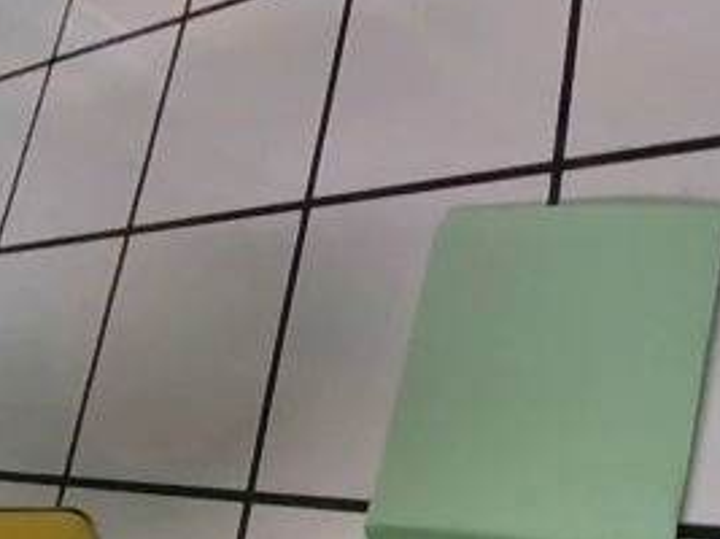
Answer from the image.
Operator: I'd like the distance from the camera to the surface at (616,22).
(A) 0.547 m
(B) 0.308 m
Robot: B
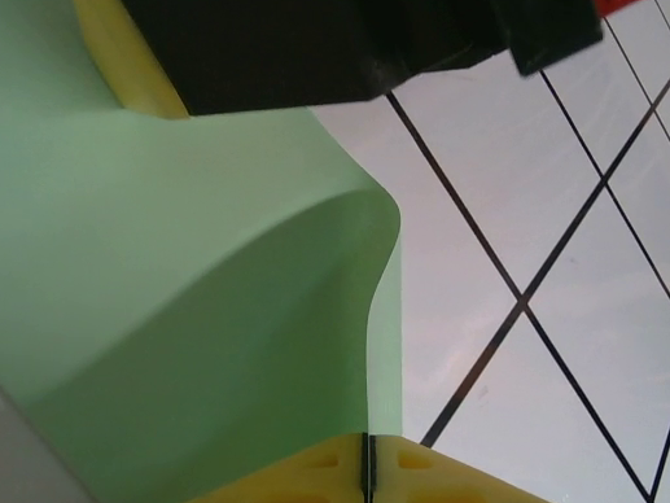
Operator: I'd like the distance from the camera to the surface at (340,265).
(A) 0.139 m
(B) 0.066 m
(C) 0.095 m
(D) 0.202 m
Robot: A
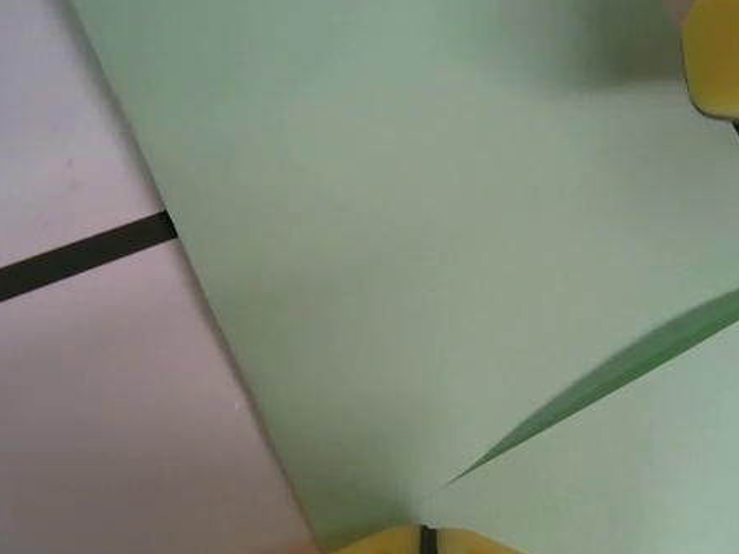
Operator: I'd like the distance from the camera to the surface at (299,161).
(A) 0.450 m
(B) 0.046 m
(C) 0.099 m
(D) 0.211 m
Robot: C
